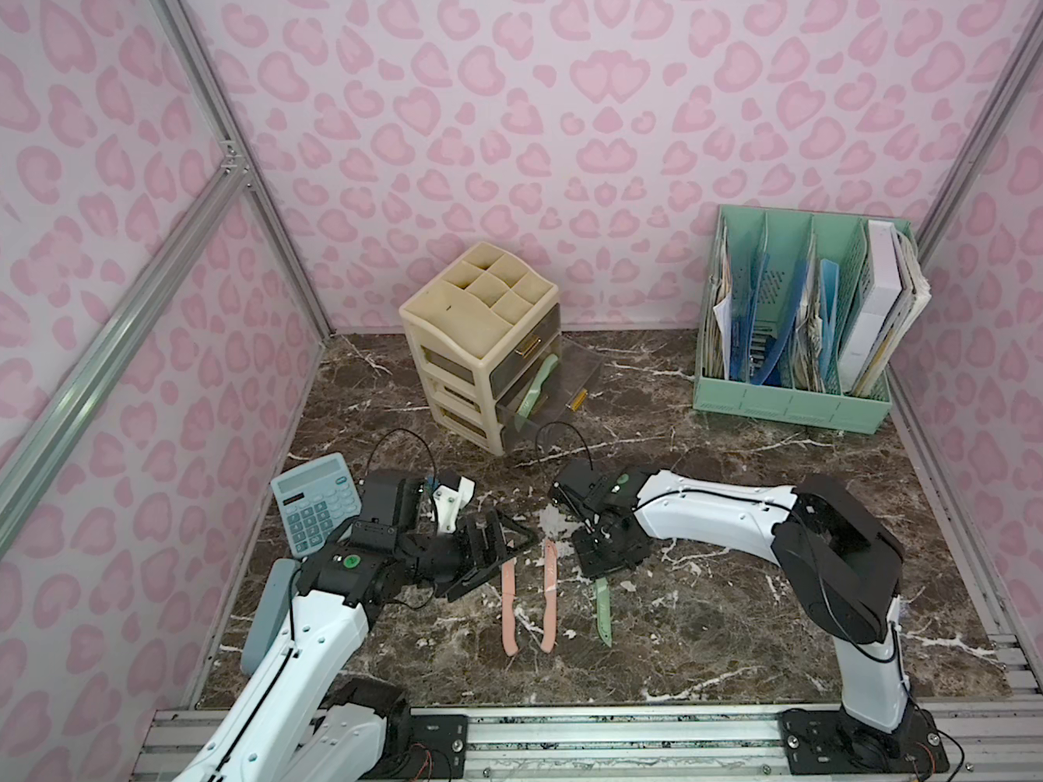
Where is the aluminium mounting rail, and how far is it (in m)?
(718, 749), 0.762 m
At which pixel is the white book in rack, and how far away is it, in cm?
(893, 287), 92.5 cm
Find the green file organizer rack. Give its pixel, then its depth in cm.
(801, 310), 95.2 cm
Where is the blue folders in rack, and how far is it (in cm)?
(748, 291), 98.6 cm
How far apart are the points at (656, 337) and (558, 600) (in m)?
0.583
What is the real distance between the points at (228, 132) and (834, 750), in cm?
123.3
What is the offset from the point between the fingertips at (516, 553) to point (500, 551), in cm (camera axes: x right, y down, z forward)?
-0.8, -3.3, -9.9
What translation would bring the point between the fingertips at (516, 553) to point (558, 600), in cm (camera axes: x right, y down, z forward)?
5.3, 10.1, 10.3
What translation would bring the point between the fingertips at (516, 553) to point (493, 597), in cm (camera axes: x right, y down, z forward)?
-4.6, 10.0, 10.9
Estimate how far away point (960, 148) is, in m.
0.970
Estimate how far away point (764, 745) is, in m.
0.764
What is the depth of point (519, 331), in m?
0.892
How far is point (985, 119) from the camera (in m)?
0.917
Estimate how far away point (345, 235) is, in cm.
109.0
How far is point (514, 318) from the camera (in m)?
0.906
